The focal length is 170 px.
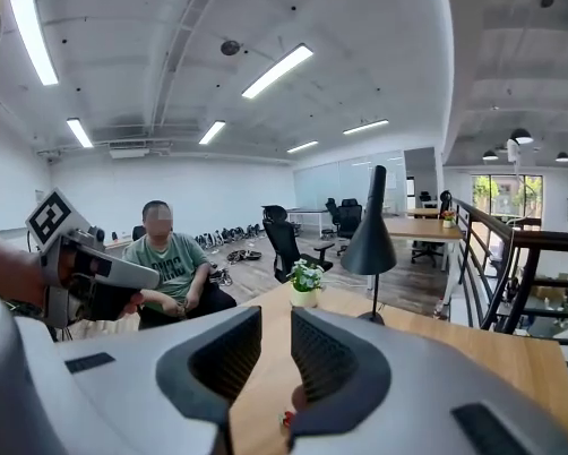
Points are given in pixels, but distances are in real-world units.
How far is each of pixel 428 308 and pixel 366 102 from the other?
4.80 metres

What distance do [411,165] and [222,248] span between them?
601.0 cm

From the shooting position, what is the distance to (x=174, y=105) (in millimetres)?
2823

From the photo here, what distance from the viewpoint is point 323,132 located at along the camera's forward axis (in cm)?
516.5

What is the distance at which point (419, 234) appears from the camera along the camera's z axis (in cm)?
145.4

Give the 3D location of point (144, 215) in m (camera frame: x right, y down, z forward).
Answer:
(-0.917, -0.076, 0.923)

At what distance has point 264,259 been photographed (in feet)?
11.32

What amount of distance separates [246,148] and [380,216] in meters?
5.65

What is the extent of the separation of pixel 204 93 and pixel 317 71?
7.551 feet

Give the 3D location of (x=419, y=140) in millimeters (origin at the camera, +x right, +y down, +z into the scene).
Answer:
(3649, -2309, 3591)

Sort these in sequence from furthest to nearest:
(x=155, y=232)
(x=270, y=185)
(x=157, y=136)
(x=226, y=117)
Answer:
1. (x=270, y=185)
2. (x=226, y=117)
3. (x=157, y=136)
4. (x=155, y=232)

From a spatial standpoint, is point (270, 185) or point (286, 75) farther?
point (270, 185)

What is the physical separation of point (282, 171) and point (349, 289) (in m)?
5.34

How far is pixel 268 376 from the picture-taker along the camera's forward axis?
373 millimetres

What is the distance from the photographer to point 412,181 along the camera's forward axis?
168.80 inches

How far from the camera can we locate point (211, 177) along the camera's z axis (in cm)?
490.1

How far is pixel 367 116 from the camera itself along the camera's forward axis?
408.7cm

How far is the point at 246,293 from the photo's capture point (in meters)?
2.22

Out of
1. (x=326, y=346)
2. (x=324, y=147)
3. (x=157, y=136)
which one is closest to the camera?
(x=326, y=346)

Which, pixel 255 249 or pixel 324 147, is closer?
pixel 255 249

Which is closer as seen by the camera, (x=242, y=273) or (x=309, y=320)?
(x=309, y=320)

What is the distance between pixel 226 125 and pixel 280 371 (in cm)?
543.9

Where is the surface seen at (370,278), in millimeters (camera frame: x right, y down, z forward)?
(1058, 629, 1914)
